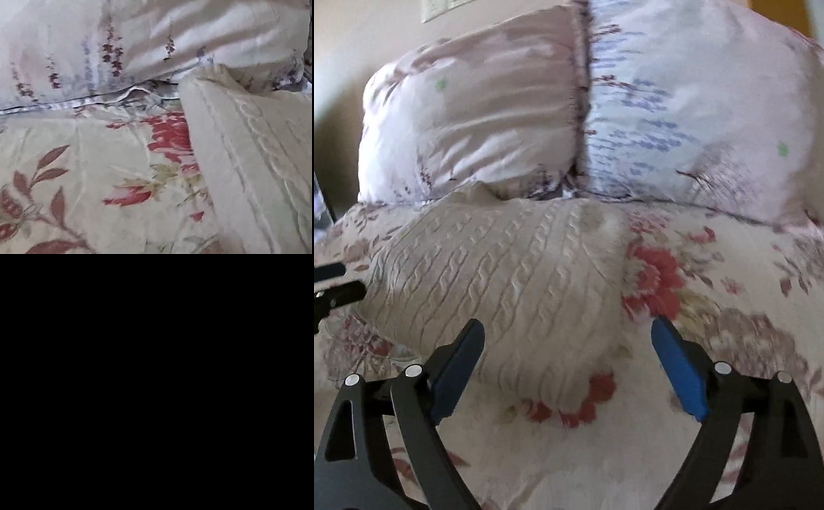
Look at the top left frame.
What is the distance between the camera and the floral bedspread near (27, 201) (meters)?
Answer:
Estimated at 0.208 m.
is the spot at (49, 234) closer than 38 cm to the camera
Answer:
Yes
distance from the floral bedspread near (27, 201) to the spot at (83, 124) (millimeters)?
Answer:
Looks like 105 mm.
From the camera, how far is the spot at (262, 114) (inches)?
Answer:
Somewhere near 7.1 in.
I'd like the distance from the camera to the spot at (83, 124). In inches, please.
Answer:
11.5 in.
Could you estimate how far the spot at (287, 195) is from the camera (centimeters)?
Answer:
12.4 cm or so.
